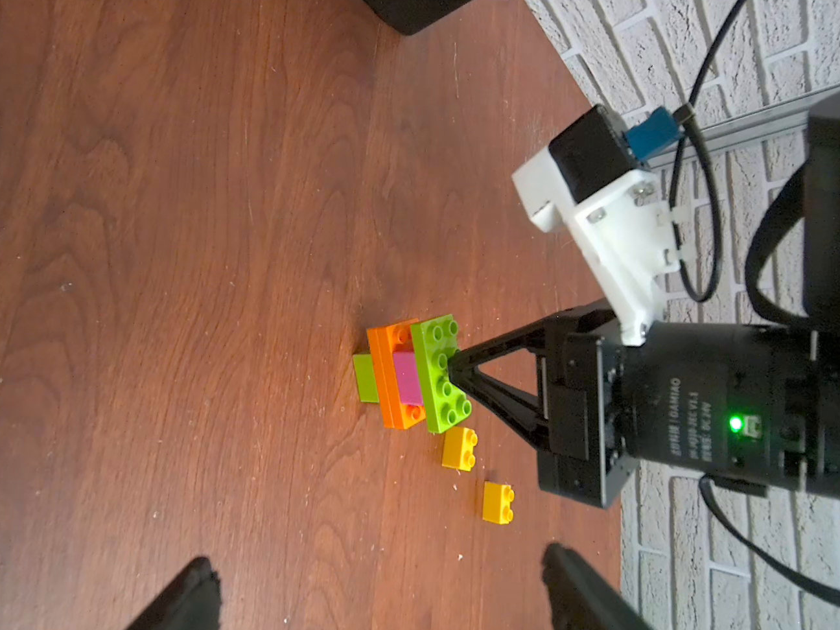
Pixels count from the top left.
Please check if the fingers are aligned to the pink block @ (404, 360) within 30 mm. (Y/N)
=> N
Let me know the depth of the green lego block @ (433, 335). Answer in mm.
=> 274 mm
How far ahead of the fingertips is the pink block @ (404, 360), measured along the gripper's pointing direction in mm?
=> 176 mm
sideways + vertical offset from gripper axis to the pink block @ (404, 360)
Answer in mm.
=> 10 mm right, 61 mm down
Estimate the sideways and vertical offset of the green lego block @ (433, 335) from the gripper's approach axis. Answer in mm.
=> 28 mm right, 45 mm down
